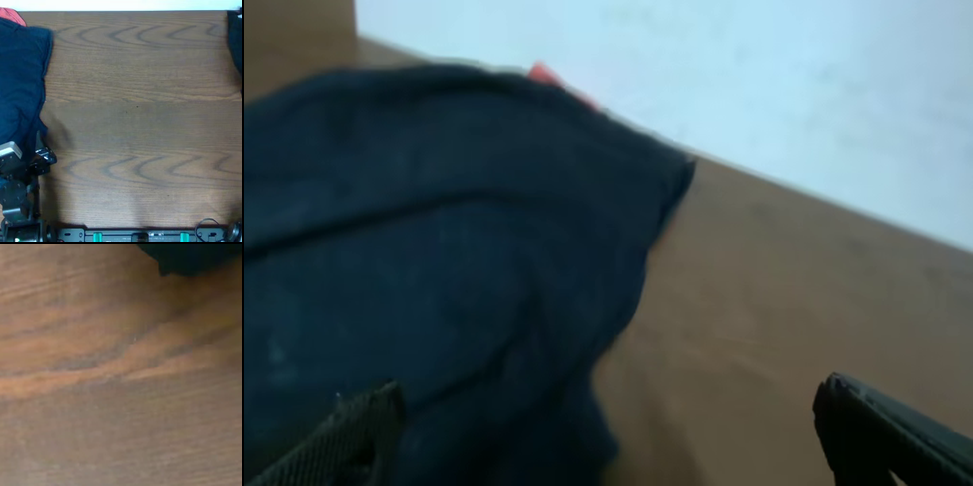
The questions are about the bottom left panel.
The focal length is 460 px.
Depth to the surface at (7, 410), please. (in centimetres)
31.9 cm
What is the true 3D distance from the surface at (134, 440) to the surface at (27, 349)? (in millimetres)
99 mm
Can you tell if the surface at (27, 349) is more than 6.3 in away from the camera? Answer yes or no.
Yes
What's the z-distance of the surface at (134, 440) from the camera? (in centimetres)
30.5 cm
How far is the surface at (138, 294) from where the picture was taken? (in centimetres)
32.9 cm
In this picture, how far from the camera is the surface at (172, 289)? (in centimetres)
32.7 cm
